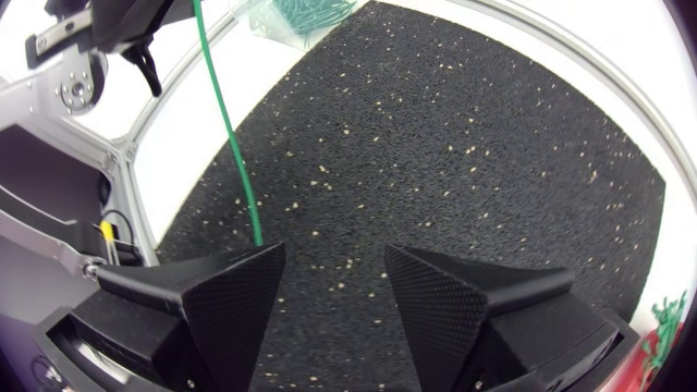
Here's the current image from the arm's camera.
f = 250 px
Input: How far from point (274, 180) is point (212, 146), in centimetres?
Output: About 15.8 centimetres apart.
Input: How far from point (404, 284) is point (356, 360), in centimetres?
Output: About 15.9 centimetres apart.
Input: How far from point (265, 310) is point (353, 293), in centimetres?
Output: About 14.2 centimetres apart.
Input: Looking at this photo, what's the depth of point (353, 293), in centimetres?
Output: Around 21.8 centimetres.
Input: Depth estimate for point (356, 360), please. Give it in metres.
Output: About 0.194 metres.
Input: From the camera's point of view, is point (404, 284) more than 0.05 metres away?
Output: Yep
